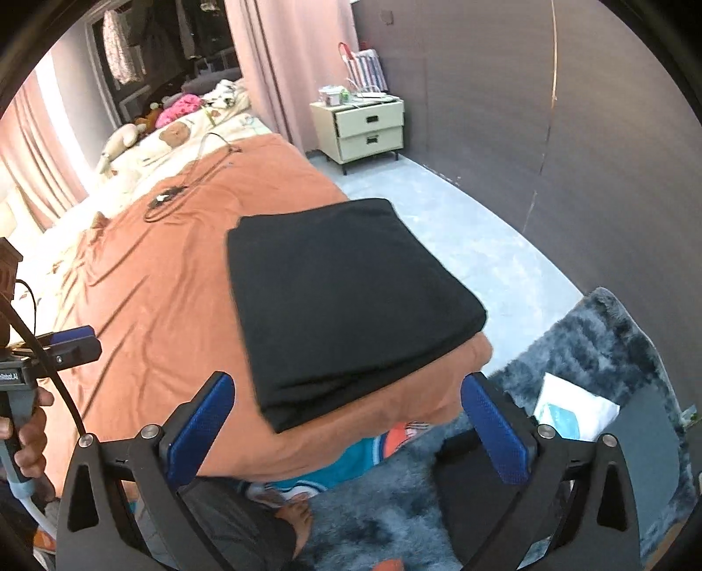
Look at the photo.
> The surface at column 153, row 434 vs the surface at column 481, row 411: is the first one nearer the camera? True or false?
True.
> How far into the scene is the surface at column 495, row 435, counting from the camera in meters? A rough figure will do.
0.08
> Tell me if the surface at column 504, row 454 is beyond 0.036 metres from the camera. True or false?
True.
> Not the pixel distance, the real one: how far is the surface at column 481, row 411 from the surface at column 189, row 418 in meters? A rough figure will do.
0.11
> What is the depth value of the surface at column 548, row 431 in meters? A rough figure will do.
0.06
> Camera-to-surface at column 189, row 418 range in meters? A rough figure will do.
0.08
